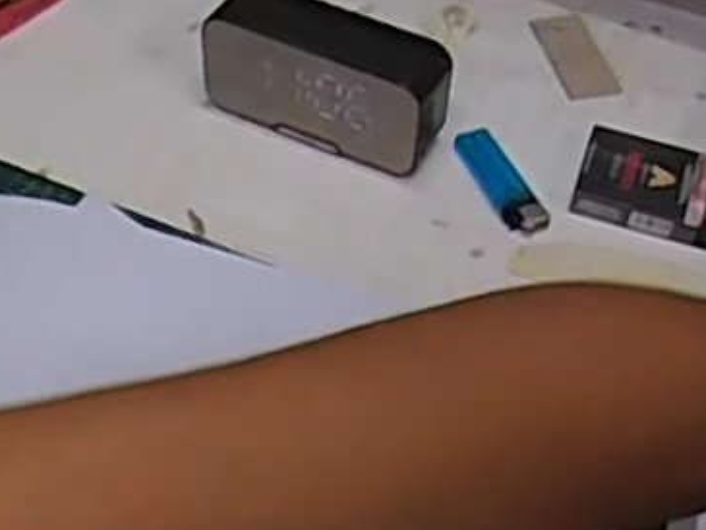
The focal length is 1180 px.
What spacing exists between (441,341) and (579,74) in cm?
46.2

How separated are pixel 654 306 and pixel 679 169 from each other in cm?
33.9

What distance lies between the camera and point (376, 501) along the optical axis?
0.354 m

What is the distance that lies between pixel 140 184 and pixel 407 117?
0.157 metres

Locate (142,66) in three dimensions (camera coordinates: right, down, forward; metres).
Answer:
(-0.135, -0.128, 0.764)

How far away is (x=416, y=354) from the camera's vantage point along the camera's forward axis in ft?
1.147

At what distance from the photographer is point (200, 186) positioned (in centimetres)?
67.7

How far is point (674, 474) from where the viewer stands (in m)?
0.354

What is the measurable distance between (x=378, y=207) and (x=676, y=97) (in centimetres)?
22.6

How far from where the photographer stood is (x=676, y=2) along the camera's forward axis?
84.2 centimetres

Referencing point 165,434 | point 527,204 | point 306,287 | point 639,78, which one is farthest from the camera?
point 639,78

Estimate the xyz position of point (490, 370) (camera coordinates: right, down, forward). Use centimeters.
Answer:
(4.0, 3.1, 34.2)

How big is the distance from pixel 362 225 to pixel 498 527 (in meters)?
0.325

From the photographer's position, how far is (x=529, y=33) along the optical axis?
31.30 inches

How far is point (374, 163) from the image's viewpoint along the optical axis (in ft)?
2.287

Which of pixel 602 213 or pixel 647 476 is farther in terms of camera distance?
pixel 602 213

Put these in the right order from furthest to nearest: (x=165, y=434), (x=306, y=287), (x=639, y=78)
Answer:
(x=639, y=78)
(x=306, y=287)
(x=165, y=434)

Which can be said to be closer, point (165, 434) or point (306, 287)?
point (165, 434)

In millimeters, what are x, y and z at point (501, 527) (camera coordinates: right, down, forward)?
(46, 81, 361)

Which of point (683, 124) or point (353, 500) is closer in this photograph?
point (353, 500)

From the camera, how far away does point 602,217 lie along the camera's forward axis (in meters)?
0.672

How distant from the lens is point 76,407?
0.342 metres

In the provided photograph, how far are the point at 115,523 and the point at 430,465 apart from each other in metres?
0.093
